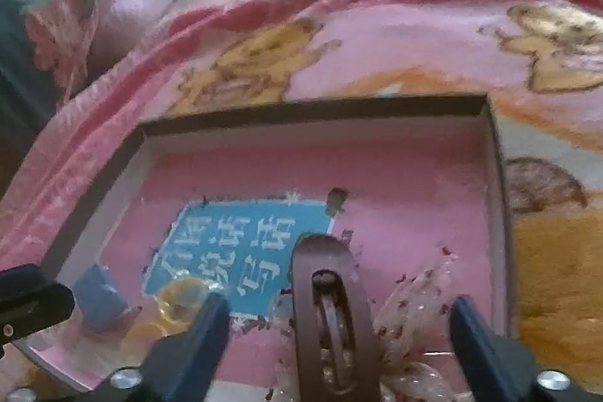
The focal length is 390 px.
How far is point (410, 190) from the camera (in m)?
0.242
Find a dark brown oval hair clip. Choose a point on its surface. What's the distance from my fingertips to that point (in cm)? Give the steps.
Where the fingertips would meet: pixel (341, 310), depth ~ 12.9 cm
Dark brown oval hair clip: pixel (337, 343), depth ~ 15.4 cm
Forward = object depth - fingertip depth = 15.4 - 12.9 = 2.5 cm
Right of the fingertips ~ -0.2 cm
Down from the fingertips ~ 2.1 cm
Straight-line distance = sqrt(forward**2 + right**2 + down**2) = sqrt(2.5**2 + (-0.2)**2 + 2.1**2) = 3.3 cm
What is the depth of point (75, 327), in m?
0.225
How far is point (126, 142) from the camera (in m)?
0.309
